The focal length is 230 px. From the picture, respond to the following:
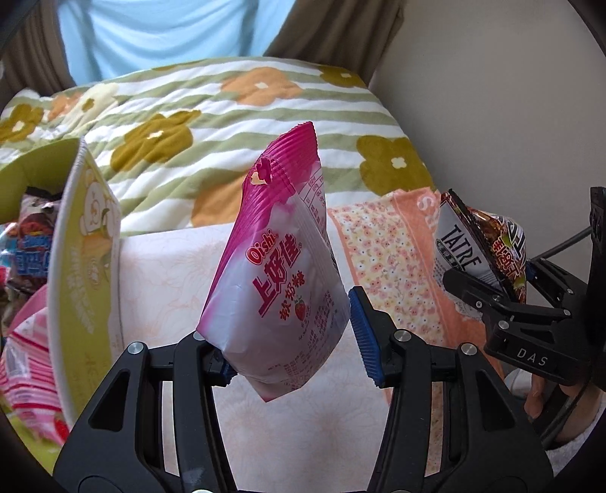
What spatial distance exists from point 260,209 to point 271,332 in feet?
0.14

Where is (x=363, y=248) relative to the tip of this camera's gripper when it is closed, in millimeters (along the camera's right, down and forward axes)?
(80, -15, 169)

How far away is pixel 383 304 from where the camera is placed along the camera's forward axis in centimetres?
26.9

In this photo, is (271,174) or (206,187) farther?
(206,187)

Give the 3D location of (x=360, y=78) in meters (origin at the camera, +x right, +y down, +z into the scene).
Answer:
(0.302, -0.798, 0.989)

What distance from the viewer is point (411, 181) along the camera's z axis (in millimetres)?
666

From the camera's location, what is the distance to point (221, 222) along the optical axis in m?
0.49

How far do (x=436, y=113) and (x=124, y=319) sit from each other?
1.08 m

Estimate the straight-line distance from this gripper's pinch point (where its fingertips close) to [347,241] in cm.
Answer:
18.1

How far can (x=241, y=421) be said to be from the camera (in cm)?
17.8

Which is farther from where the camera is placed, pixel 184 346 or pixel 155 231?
pixel 155 231

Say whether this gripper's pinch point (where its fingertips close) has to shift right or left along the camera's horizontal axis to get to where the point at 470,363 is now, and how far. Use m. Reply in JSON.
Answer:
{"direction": "right", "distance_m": 0.057}

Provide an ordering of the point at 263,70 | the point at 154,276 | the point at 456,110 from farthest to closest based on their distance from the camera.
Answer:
1. the point at 263,70
2. the point at 456,110
3. the point at 154,276

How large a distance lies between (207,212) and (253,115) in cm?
39.2

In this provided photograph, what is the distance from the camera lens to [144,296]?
0.21m

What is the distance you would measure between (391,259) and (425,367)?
258 millimetres

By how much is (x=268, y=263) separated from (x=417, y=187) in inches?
27.79

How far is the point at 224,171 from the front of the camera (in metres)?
0.55

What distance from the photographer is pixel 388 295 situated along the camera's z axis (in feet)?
0.90

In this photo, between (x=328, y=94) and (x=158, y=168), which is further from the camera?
(x=328, y=94)

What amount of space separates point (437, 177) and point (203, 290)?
0.88m

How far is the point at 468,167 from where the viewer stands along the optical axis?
63.3 cm

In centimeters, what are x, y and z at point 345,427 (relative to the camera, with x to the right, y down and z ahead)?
(4.9, 22.1, 19.3)

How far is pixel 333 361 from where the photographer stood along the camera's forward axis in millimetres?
233

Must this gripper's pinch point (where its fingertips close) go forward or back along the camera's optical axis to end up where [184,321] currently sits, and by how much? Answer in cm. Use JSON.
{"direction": "forward", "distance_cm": 8.5}

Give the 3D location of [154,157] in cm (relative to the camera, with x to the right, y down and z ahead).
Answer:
(-40.9, -21.0, 52.7)

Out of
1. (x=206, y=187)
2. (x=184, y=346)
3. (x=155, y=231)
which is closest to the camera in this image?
(x=184, y=346)
